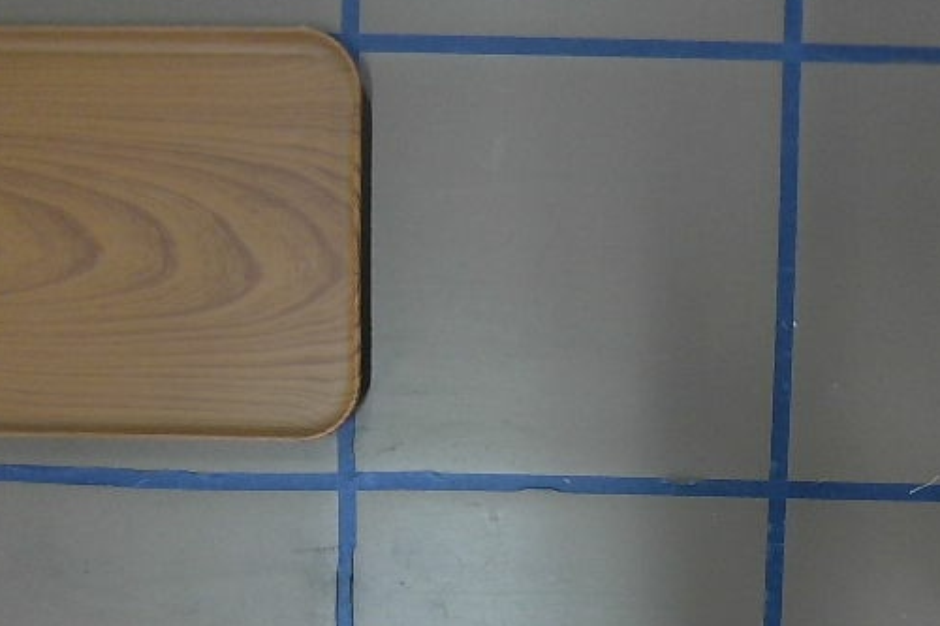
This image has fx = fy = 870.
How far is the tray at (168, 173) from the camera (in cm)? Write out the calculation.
True size ≈ 22.0 cm
Opposite edges: (168, 29), (168, 433)
Size in pixels = 433 - 29 = 404 px
Distance = focal length · true size / size in pixels = 870 · 22.0 / 404 = 47.4 cm
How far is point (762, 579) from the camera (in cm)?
49.0
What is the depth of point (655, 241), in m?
0.480
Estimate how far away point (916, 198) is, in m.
0.478
